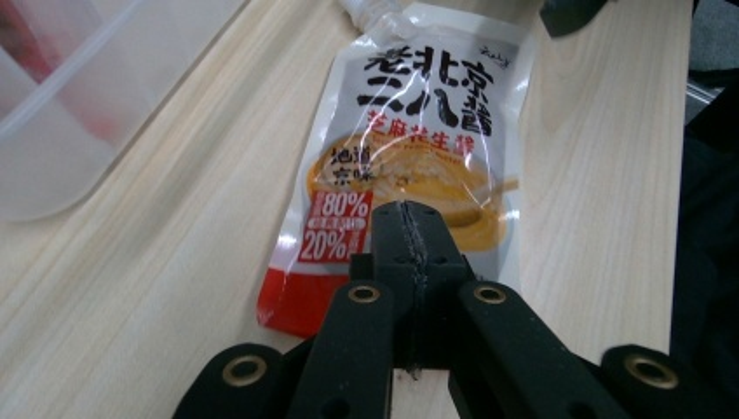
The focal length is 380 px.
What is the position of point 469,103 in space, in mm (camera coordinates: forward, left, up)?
(160, -42, 45)

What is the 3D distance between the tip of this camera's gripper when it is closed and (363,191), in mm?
33

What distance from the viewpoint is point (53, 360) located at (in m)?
0.118

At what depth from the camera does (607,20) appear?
8.74 inches

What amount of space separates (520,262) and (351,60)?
0.381 ft

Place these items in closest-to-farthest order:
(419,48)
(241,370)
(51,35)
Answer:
(241,370)
(51,35)
(419,48)

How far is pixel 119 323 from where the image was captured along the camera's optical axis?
12.5cm

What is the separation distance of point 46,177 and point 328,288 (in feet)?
0.301

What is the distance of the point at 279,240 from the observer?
138mm

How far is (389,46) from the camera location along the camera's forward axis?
0.173 meters

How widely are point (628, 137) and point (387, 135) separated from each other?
0.129 metres

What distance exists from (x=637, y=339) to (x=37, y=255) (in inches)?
8.81

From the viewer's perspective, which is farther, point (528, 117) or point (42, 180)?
point (528, 117)

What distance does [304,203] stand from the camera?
0.478 feet

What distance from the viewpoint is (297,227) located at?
0.459ft

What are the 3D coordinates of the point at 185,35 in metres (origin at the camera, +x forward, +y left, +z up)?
(0.144, 0.071, 0.067)

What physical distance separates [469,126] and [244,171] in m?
0.094

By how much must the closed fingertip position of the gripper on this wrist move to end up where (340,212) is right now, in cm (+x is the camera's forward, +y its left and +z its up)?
(2.4, 2.0, 0.7)

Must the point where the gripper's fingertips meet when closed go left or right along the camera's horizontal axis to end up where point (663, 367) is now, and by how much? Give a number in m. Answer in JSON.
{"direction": "right", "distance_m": 0.034}

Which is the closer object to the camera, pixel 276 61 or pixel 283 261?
pixel 283 261

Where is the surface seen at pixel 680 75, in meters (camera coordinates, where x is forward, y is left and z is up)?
(0.213, -0.176, 0.076)

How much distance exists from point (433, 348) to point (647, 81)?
0.215 metres

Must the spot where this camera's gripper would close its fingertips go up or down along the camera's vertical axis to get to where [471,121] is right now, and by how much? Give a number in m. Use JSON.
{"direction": "up", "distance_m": 0.044}

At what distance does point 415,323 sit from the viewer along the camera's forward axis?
0.077 meters

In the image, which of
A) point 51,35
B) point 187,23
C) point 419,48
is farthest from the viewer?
point 419,48

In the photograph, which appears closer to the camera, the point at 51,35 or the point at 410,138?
the point at 51,35

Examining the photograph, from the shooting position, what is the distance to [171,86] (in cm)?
15.0
